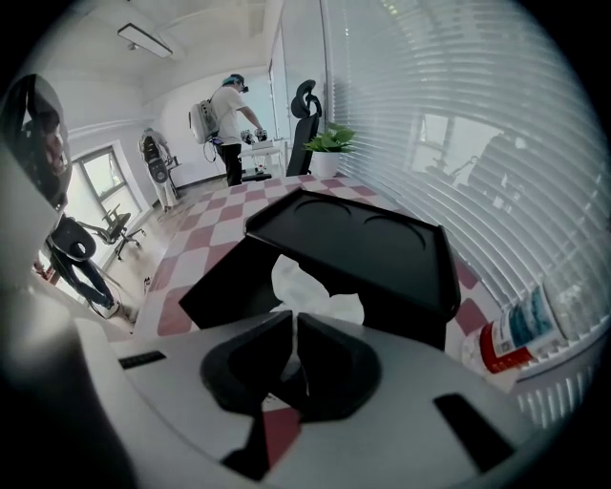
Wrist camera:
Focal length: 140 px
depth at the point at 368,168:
49.8 centimetres
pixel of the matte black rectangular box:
224,282
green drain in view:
No
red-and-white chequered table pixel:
205,233
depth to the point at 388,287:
11.5 centimetres
